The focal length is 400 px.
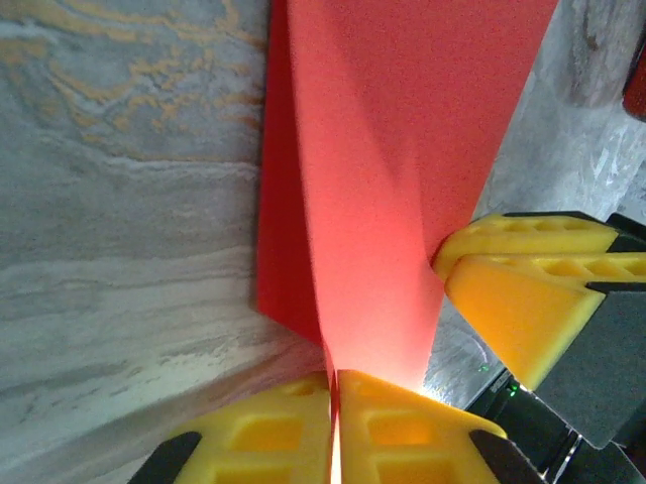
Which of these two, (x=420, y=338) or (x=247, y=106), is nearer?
(x=247, y=106)

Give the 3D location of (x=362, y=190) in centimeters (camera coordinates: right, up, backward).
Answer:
(0.8, 1.2, -9.3)

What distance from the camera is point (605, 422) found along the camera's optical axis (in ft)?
0.387

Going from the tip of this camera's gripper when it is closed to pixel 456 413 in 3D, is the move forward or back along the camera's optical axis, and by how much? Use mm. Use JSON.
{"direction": "back", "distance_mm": 25}

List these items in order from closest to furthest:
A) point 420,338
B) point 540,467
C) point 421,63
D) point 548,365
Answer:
point 421,63 → point 548,365 → point 420,338 → point 540,467

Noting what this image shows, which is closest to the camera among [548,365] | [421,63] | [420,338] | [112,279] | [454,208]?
[112,279]

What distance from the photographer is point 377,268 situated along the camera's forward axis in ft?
0.373

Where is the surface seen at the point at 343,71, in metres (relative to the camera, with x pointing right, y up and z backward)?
(0.003, 0.032, -0.073)

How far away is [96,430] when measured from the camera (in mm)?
70

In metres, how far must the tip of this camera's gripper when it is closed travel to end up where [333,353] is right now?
0.019

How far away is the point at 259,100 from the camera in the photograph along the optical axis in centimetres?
6.3

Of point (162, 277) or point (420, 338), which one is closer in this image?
point (162, 277)

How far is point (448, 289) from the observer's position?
0.425 ft

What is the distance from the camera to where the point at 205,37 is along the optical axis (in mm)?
53

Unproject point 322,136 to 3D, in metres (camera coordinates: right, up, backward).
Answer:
(-0.001, 0.020, -0.076)

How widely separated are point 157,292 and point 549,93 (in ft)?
0.517

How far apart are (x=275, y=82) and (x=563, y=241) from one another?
0.121 meters

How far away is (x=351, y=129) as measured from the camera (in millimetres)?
81

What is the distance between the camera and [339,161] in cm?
8.3

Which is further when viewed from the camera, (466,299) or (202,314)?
(466,299)

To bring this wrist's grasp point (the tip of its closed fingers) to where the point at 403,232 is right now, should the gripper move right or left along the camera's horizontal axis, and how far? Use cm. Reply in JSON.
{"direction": "right", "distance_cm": 2.1}

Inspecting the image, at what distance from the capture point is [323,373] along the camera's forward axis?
0.086 metres

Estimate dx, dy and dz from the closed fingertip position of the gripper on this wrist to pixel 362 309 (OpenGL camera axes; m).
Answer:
(0.009, 0.015, -0.024)

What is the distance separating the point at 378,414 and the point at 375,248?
4.8 centimetres

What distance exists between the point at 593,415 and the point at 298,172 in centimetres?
11.5

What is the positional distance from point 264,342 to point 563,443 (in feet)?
1.224

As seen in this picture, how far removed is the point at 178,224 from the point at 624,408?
0.134 metres
